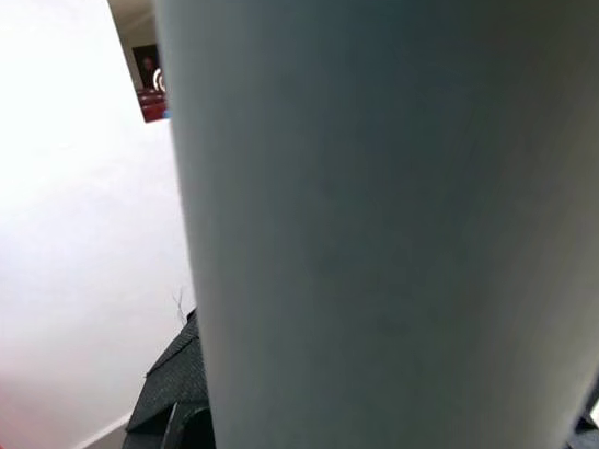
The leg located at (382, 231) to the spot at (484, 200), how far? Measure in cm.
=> 1.0 centimetres
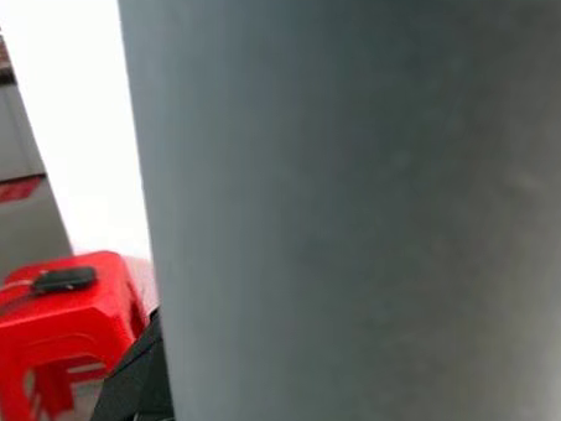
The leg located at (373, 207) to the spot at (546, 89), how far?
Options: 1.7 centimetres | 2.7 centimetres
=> 1.7 centimetres
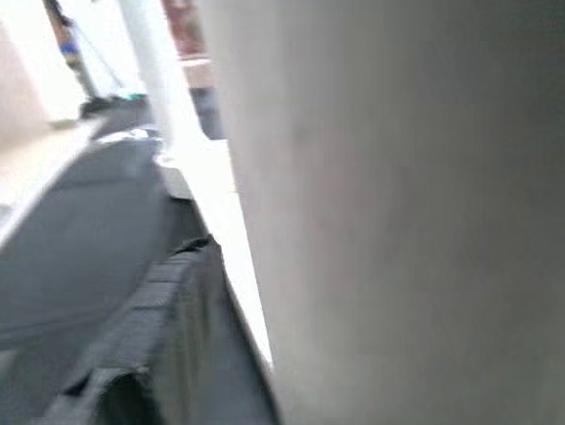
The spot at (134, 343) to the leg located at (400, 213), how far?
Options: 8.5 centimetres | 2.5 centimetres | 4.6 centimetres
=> 4.6 centimetres
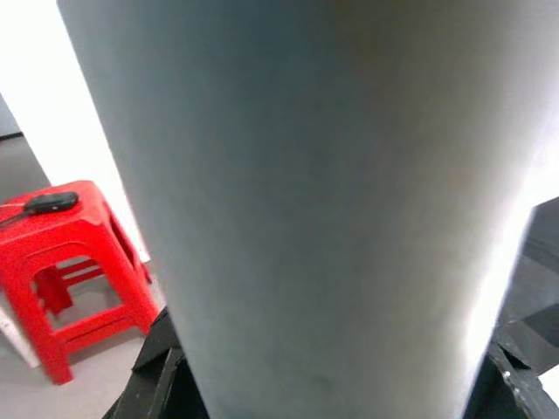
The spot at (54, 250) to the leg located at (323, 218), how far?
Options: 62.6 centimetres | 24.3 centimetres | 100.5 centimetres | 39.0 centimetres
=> 100.5 centimetres
